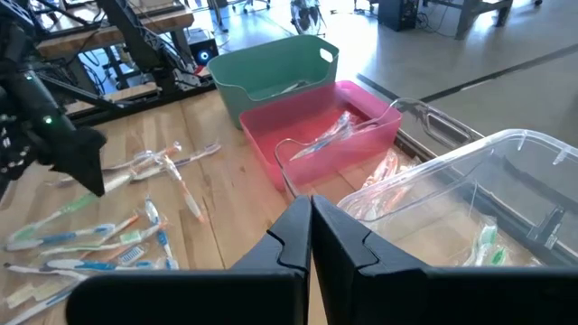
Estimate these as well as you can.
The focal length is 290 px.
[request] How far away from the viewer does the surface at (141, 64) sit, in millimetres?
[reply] 709 millimetres
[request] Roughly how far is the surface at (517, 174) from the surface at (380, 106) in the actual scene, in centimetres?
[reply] 26.8 centimetres
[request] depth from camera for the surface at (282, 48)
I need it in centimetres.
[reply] 72.4 centimetres
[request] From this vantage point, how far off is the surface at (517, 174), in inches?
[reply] 13.1 inches
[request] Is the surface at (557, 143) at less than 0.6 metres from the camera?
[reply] yes
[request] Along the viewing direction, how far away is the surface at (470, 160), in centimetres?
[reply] 31.5 centimetres
